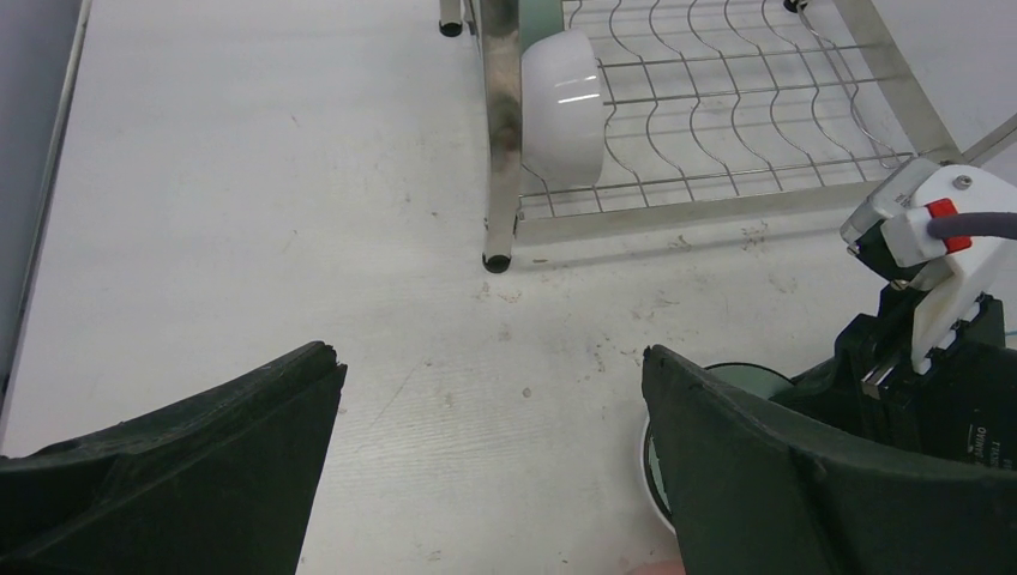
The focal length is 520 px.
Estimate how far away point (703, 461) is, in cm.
10.2
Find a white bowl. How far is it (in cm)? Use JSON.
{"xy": [563, 101], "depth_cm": 33.1}
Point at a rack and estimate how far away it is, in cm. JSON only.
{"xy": [768, 108], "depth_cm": 51.0}
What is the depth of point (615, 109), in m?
0.487
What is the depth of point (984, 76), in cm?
54.4
